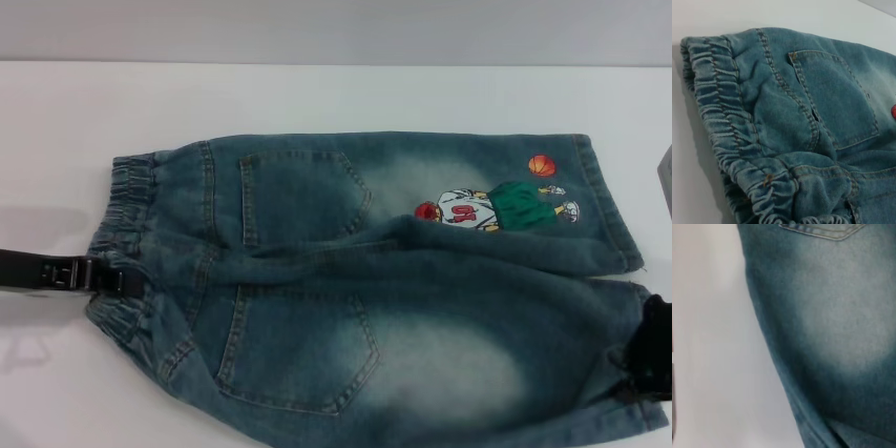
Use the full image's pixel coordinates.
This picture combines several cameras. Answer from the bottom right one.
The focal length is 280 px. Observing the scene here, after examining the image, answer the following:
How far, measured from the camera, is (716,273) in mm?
286

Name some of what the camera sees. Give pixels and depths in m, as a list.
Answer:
- shorts (847,336): 0.230 m
- white table (717,354): 0.257 m

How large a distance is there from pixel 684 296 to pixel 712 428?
13.2cm

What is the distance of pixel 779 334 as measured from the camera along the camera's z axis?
0.24 metres

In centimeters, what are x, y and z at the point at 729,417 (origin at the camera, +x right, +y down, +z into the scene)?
(-4.4, 6.6, 23.5)

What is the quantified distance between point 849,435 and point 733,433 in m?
0.09

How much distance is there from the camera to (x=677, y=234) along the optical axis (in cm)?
32.0

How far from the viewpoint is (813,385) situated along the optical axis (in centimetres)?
22.3

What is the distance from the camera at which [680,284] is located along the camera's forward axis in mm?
295

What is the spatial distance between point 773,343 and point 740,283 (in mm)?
72

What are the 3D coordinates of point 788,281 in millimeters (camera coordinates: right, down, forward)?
(4, -50, 259)

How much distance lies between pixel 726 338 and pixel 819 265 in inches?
4.20

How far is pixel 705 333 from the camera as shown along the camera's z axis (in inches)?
10.52

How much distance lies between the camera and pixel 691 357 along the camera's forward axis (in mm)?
263

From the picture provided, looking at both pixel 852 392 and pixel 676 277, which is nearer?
pixel 852 392

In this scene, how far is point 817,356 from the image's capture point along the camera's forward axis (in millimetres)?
230
